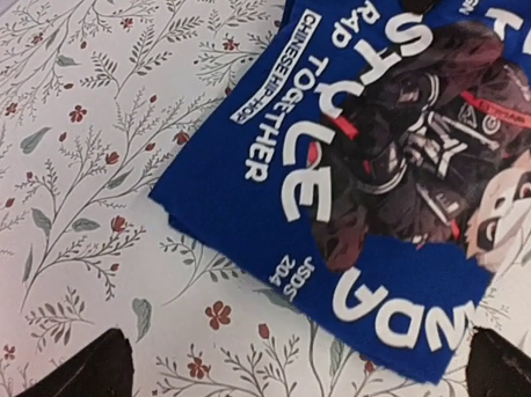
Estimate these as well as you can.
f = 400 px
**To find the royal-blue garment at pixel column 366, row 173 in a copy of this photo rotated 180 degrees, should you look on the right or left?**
left

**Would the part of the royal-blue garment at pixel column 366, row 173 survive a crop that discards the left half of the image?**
yes

